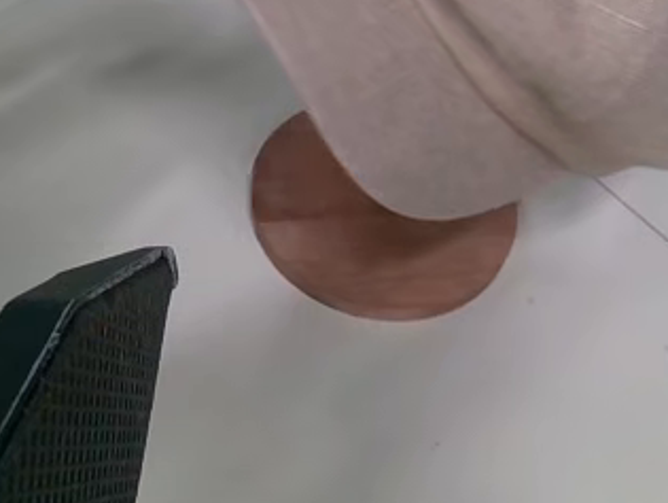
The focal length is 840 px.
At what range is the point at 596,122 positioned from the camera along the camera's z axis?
9.05 inches

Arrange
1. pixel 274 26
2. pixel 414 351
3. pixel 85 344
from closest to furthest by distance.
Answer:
pixel 85 344 → pixel 274 26 → pixel 414 351

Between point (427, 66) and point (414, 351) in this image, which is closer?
point (427, 66)

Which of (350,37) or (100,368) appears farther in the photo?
(350,37)

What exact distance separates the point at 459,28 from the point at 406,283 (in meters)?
0.184

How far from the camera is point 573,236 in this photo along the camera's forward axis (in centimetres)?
43.9

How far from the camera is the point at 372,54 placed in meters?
0.233

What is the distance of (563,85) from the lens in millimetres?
222

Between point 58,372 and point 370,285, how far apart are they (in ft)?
1.059

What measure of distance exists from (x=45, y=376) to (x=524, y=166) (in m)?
0.208

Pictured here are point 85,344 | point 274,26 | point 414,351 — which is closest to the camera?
point 85,344

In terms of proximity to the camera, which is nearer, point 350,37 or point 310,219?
point 350,37

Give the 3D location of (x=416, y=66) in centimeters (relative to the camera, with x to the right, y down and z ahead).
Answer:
(2.3, -5.3, 23.5)

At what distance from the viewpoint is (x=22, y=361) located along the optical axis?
2.76 inches

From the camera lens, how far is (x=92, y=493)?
0.254 feet

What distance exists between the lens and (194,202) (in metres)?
0.416

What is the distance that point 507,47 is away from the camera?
0.221m

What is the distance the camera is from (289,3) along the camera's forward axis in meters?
0.231

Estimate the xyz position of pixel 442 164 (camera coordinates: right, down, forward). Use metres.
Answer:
(0.032, -0.026, 0.245)

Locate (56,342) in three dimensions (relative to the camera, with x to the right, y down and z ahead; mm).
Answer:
(-24, 8, 72)

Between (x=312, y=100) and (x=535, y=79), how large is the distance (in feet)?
0.201

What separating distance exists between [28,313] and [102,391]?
10mm

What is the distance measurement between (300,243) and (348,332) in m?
0.048
